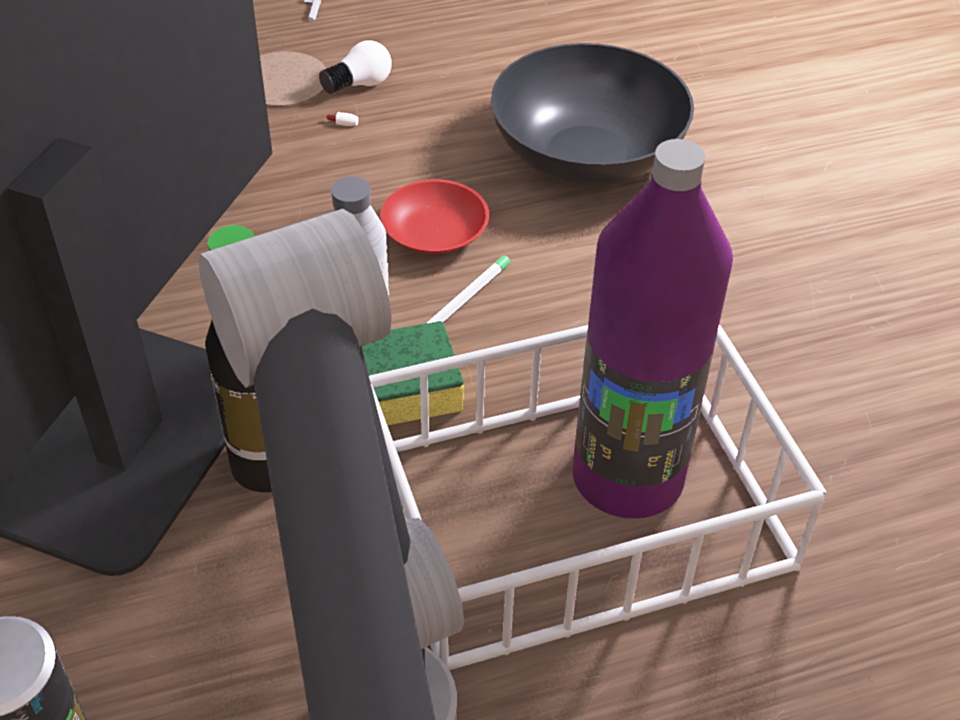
> What's the camera depth reading for the bowl at pixel (434, 216), in inches? No need to be exact.
~47 inches.
> What's the camera depth reading for the pencil at pixel (471, 289), in inches? No need to be exact.
~44 inches.
> What's the camera depth reading for the bottle at pixel (650, 339), in inches? No need to be exact.
~33 inches.
> What's the camera depth reading for the plug at pixel (344, 119), in inches? No need to be exact.
~51 inches.
> What's the camera depth reading for pixel (479, 655), in inches? No need to be exact.
~35 inches.
